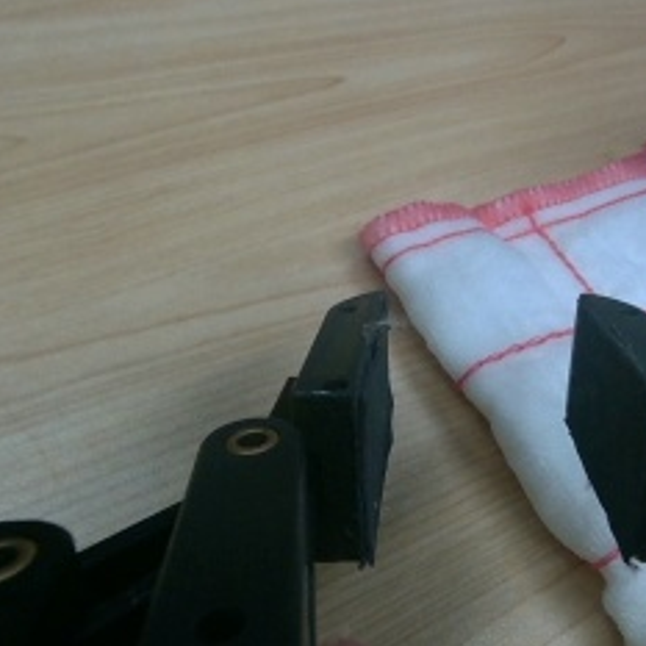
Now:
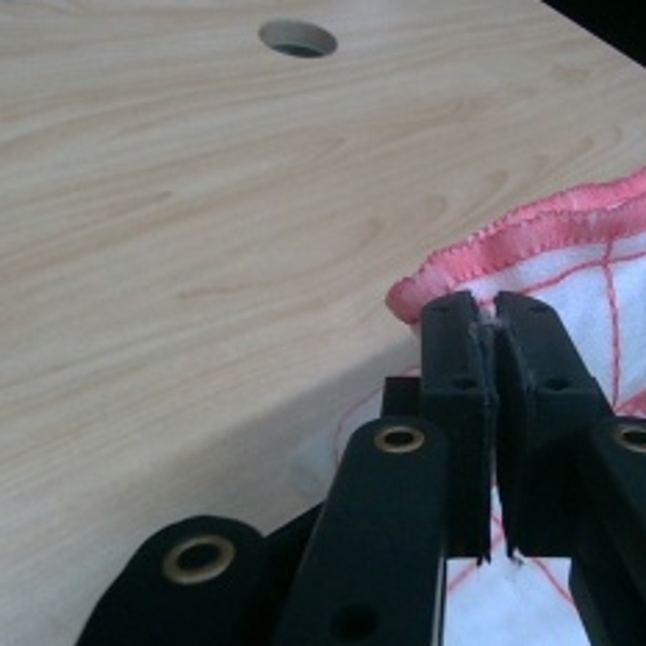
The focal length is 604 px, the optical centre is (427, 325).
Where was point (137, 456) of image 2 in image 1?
hidden
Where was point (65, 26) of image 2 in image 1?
out of view
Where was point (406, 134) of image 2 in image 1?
[642, 43]
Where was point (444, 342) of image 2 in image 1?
on the gripper
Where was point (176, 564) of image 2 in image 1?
on the gripper
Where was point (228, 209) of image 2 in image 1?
[419, 113]
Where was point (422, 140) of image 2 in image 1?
out of view
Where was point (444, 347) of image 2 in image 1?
on the gripper
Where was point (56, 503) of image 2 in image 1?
hidden
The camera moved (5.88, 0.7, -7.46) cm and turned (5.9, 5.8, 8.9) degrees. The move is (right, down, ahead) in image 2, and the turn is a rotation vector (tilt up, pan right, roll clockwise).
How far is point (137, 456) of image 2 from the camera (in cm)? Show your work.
In image 1: hidden, so can't triangulate
Estimated depth ≈ 19.2 cm
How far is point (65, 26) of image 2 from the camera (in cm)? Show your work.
In image 1: out of view, so can't triangulate
Estimated depth ≈ 34.0 cm
